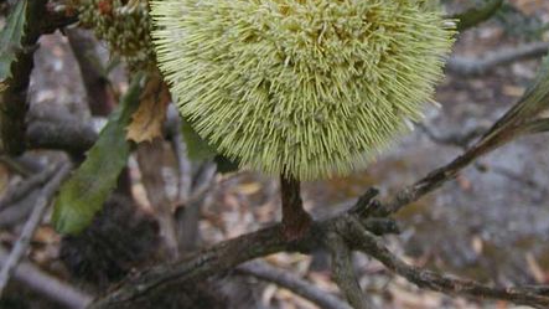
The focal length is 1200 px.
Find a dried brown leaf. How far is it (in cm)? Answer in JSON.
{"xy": [150, 112], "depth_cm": 41.3}
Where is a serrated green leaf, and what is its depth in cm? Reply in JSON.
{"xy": [97, 169], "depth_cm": 42.2}
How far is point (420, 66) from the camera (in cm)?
32.9
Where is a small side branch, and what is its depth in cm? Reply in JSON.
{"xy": [293, 209], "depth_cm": 38.4}
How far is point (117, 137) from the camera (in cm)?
42.4
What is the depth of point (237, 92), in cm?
32.3
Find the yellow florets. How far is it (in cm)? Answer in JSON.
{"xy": [298, 17], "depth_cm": 31.4}
